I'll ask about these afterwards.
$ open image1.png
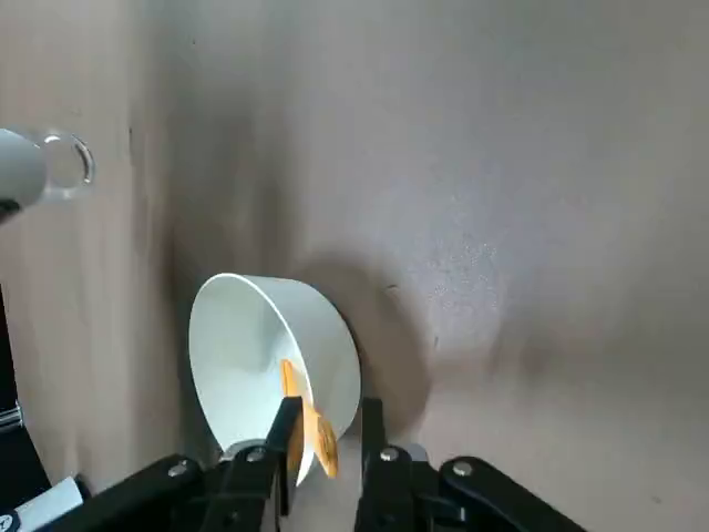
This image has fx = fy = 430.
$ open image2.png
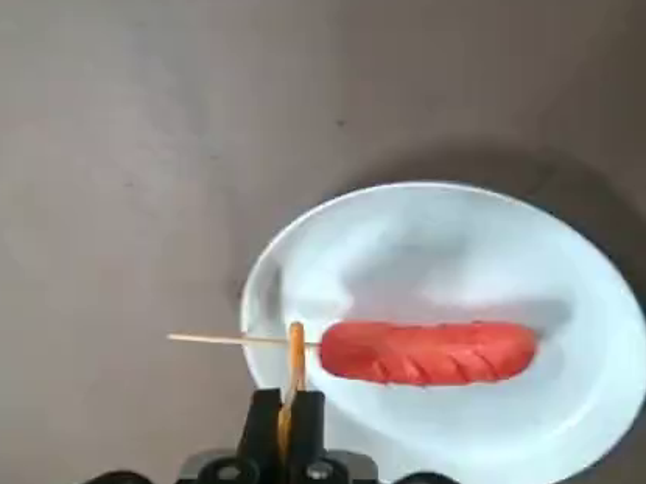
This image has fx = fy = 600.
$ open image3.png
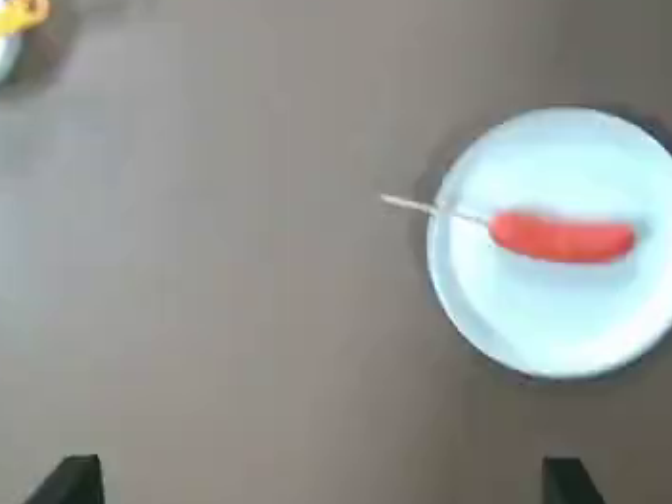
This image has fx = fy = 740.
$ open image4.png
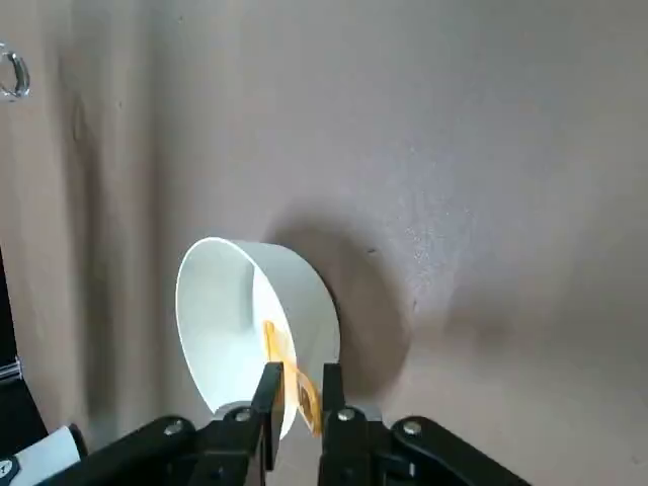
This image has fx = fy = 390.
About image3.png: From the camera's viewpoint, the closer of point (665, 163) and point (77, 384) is point (665, 163).
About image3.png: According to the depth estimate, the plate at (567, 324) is 52.2 centimeters from the camera.
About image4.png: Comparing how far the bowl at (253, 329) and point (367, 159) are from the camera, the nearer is point (367, 159).
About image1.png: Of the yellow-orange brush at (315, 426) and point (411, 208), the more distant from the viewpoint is point (411, 208).
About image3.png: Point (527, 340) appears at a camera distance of 52.6 centimeters.
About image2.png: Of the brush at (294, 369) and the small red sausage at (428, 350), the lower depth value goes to the brush.
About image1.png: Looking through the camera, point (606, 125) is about 13.6 centimeters away.
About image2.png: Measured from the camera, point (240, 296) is 31.7 centimeters away.
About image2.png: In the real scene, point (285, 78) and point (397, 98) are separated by 4.7 centimeters, point to point.
